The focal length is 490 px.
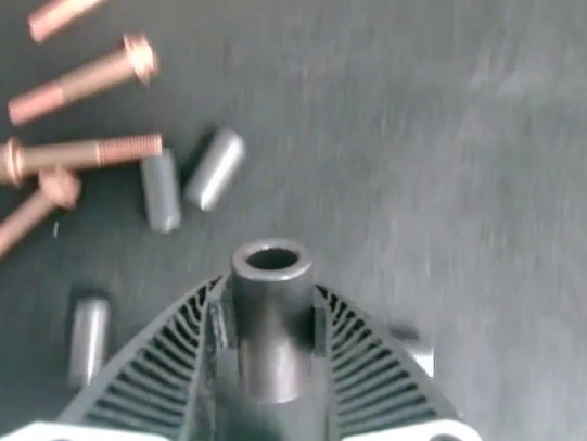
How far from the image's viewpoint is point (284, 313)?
0.117 meters

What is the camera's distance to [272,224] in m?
0.241

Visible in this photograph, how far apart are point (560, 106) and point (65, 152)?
0.246m

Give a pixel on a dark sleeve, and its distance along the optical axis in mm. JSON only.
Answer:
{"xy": [270, 340], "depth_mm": 120}

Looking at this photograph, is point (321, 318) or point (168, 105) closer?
point (321, 318)

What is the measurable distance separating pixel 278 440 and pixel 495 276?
13.1 cm

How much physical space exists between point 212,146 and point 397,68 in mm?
103

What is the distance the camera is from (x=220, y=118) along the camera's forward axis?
0.806 ft

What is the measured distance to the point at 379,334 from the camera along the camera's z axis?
10.8 cm

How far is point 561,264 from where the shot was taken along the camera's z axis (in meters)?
0.242

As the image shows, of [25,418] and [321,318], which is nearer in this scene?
[321,318]

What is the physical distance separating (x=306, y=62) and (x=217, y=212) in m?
0.088

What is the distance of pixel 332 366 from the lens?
9.9 cm

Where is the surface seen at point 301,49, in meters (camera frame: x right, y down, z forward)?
(0.004, -0.087, 0.249)

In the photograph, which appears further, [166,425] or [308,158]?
[308,158]

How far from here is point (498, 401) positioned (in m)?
0.235

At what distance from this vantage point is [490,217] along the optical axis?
24.3 cm

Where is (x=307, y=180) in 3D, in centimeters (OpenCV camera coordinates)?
(0.7, -2.0, 24.4)
